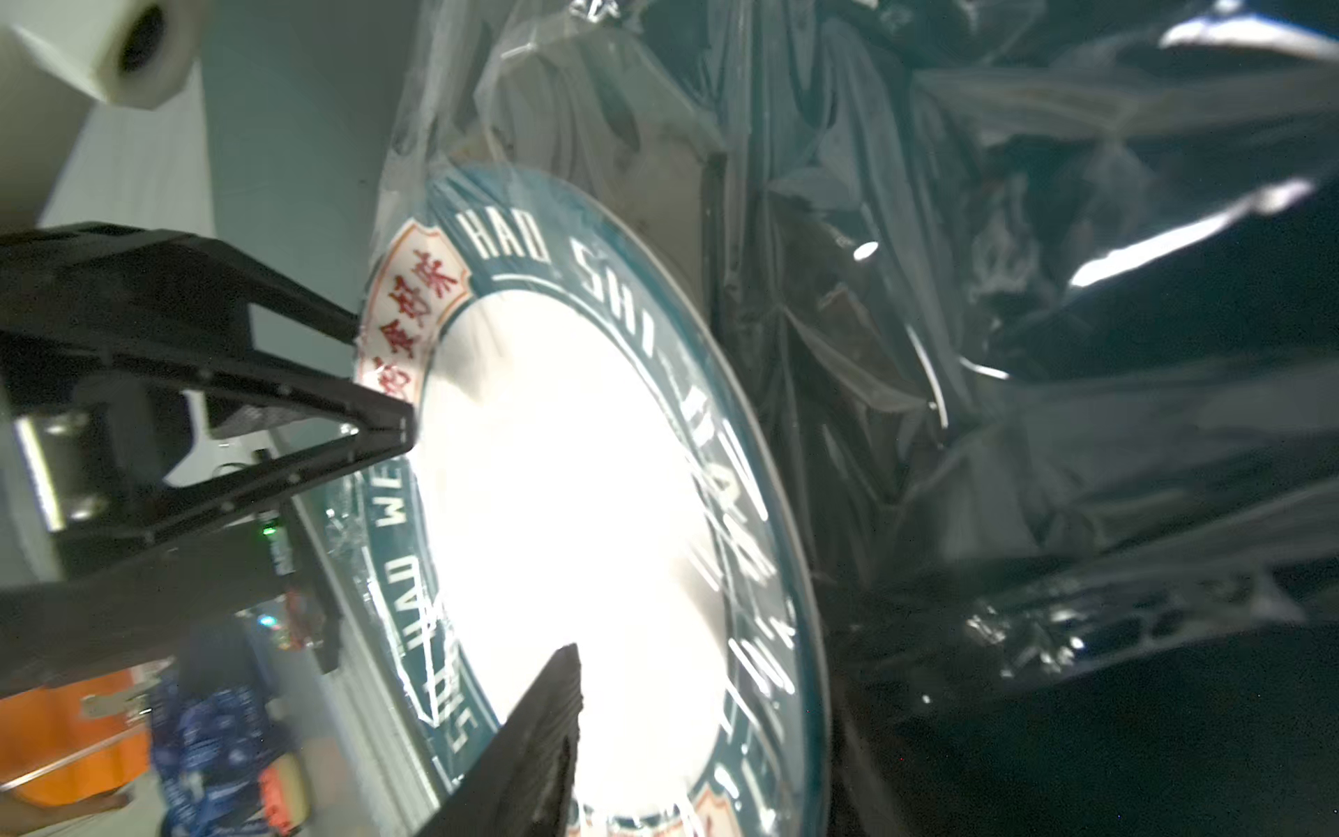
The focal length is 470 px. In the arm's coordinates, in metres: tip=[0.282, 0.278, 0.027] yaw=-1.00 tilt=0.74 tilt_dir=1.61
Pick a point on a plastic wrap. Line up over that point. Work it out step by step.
Plastic wrap: pixel (983, 219)
Going straight down, the gripper lands at: (727, 656)
Error right in the image ≈ 0.042 m
Error up in the image ≈ 0.081 m
Image right, in the arm's axes = (cos(yaw), sin(yaw)) = (cos(-1.00), sin(-1.00)) = (0.540, -0.841)
Image up, in the arm's axes = (-sin(yaw), cos(yaw)) = (0.841, 0.540)
Move = error right * image right + error up * image up = 0.042 * (0.540, -0.841) + 0.081 * (0.841, 0.540) = (0.091, 0.008) m
New position = tip + move = (0.282, 0.278) + (0.091, 0.008) = (0.373, 0.286) m
Length of the move = sqrt(0.091^2 + 0.008^2) = 0.091 m
Already lined up (within 0.02 m)? 0.091 >= 0.02, so no
